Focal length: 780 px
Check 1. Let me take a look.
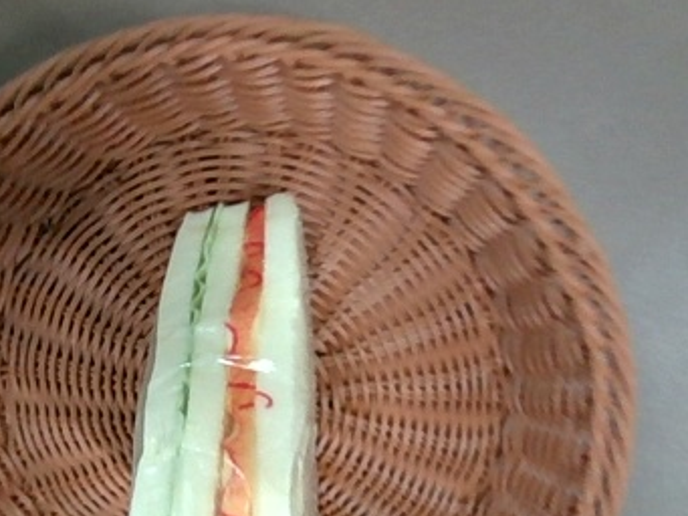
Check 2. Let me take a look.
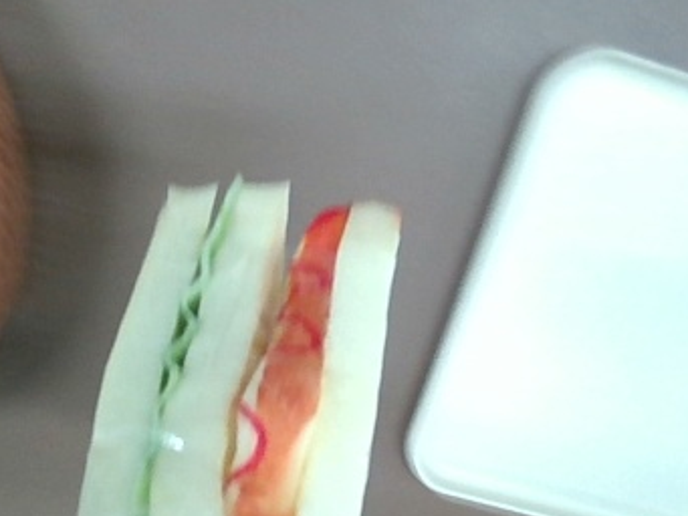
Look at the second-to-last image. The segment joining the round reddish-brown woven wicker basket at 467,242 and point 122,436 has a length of 16 cm.
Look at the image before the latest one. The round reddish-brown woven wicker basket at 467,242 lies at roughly 32 cm from the camera.
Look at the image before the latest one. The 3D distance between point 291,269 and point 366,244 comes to 5 cm.
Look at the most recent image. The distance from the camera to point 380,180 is 43 cm.
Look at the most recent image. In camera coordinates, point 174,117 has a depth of 42 cm.
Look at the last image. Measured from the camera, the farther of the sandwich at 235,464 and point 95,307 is point 95,307.
